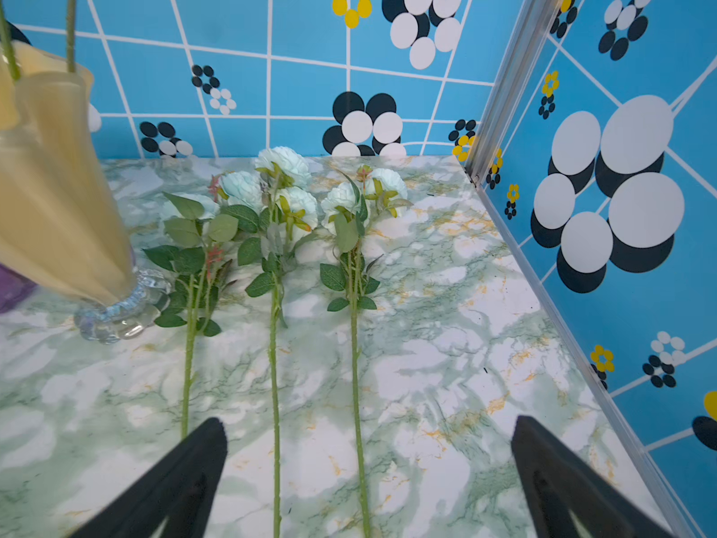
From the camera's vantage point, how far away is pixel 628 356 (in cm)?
36.7

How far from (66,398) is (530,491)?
0.388 meters

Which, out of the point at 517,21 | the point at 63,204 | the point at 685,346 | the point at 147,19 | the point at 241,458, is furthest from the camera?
the point at 517,21

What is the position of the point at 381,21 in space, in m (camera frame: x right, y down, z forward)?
(0.033, -0.337, 0.433)

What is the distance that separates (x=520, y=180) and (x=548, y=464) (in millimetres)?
548

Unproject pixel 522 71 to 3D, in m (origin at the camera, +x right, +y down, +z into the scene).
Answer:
(0.270, -0.306, 0.489)

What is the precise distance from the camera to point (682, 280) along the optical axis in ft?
1.019

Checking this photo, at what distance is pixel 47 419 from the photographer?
0.915 ft

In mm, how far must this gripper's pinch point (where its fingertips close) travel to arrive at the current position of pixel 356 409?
224

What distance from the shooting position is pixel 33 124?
18.1cm

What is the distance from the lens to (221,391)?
30.9 centimetres

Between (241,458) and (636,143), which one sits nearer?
(241,458)

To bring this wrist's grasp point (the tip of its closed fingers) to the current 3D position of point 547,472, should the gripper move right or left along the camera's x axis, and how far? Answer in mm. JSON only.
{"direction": "right", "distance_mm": 46}

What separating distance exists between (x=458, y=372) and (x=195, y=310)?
308 millimetres

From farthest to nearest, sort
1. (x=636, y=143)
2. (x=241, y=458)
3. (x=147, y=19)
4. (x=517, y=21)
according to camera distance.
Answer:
(x=517, y=21) > (x=147, y=19) > (x=636, y=143) > (x=241, y=458)

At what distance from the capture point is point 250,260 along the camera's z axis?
38.4cm

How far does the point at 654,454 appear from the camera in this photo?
0.345 m

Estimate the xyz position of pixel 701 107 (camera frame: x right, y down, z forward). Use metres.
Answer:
(0.336, -0.147, 0.286)

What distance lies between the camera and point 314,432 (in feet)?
0.967

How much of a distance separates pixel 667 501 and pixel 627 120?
0.389 m

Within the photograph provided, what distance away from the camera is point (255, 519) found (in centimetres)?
25.1

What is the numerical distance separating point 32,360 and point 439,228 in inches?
20.54

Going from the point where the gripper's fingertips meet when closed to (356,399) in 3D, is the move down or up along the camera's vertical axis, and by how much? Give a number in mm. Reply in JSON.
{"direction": "down", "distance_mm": 75}

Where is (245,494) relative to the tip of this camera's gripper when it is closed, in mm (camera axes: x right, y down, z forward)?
(-98, 131, 164)

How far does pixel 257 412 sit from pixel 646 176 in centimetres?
48.7
